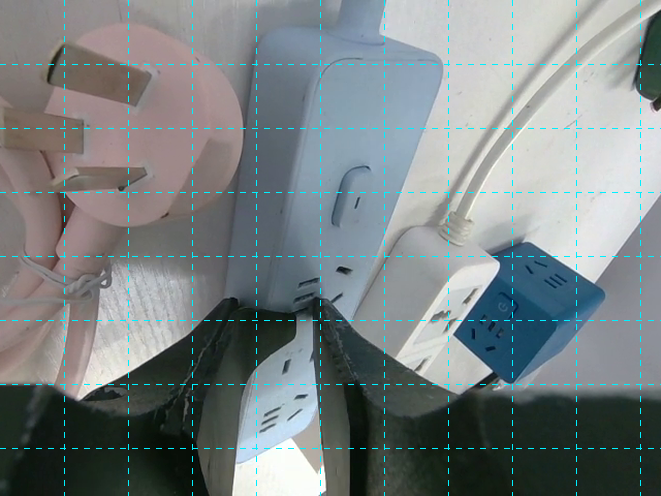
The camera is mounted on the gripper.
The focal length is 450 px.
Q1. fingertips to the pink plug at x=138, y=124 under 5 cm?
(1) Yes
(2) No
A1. 2

